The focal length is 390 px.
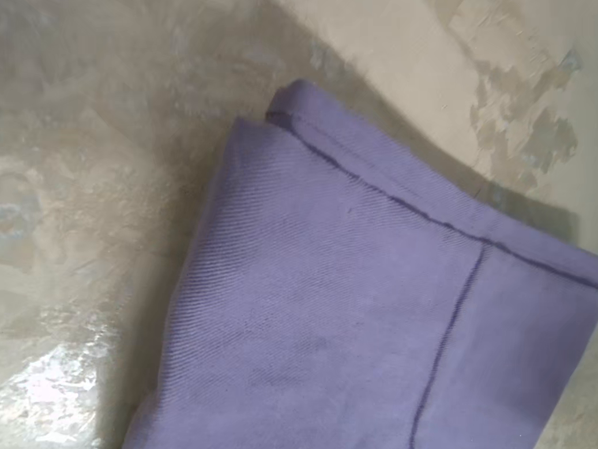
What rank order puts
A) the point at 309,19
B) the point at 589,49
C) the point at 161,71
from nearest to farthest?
1. the point at 161,71
2. the point at 309,19
3. the point at 589,49

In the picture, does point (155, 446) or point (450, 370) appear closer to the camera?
point (155, 446)

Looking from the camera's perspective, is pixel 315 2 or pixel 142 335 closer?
pixel 142 335

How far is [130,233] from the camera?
160 millimetres

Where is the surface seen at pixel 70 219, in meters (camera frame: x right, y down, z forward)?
(-0.092, -0.002, 0.148)

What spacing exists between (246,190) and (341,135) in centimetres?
4.8

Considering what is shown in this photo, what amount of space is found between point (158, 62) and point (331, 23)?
8.5cm

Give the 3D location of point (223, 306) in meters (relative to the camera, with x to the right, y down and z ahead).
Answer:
(-0.030, 0.030, 0.147)

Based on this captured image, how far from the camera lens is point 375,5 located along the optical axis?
0.673 ft

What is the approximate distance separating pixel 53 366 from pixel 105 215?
6.4 cm

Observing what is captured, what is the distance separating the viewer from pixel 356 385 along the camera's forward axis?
194 millimetres

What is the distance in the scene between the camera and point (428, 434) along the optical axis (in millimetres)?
235

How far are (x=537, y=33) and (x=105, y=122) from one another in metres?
0.27

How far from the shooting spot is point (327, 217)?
0.539 ft

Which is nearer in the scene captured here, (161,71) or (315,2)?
(161,71)

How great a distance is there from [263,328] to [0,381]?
0.11 meters

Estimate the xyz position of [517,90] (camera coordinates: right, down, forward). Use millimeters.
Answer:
(138, -78, 269)

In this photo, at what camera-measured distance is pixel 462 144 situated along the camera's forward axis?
250 millimetres

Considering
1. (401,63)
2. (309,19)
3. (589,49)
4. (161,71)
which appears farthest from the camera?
(589,49)

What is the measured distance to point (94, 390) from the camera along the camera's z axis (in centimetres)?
16.0

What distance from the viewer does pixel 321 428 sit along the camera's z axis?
186 millimetres

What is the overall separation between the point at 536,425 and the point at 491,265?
0.15 m

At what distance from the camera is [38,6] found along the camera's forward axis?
0.14 meters
